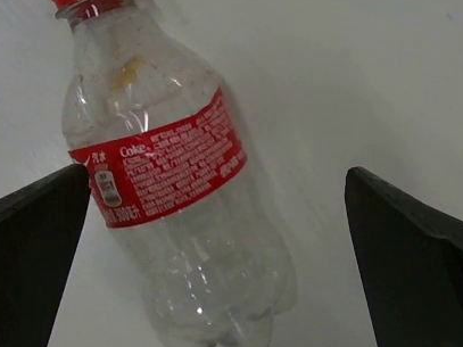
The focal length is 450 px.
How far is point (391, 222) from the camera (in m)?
0.106
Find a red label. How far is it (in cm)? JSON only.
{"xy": [147, 175], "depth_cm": 14.5}
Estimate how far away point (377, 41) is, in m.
0.196
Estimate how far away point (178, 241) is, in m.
0.158
